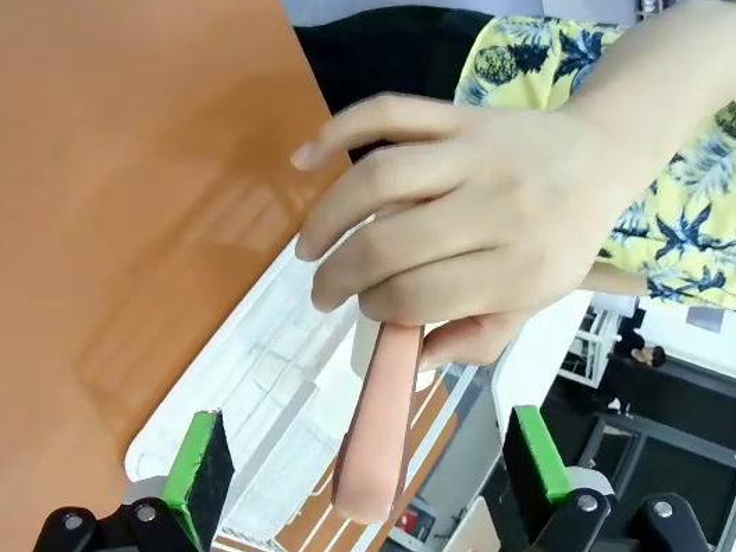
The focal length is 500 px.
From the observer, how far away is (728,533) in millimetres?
3624

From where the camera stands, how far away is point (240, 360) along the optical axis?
513mm

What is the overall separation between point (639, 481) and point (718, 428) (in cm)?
112.5

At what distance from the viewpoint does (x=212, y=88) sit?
41.0 centimetres

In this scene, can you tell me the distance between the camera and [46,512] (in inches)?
14.23

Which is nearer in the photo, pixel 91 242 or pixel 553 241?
pixel 553 241

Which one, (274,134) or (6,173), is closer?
(6,173)

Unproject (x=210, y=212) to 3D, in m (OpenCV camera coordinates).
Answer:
(-0.145, -0.059, 0.448)

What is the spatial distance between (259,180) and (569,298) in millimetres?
1314

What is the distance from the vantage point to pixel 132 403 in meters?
0.43

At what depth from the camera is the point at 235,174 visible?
1.506 ft

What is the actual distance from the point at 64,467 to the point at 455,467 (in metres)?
3.66

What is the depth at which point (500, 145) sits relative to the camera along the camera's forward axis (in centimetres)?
20.8

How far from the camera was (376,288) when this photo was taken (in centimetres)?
21.3

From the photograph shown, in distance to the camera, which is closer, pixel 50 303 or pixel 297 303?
pixel 50 303

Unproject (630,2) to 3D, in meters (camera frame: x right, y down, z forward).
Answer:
(3.139, -3.269, 4.822)

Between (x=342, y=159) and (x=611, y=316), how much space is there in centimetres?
369.3
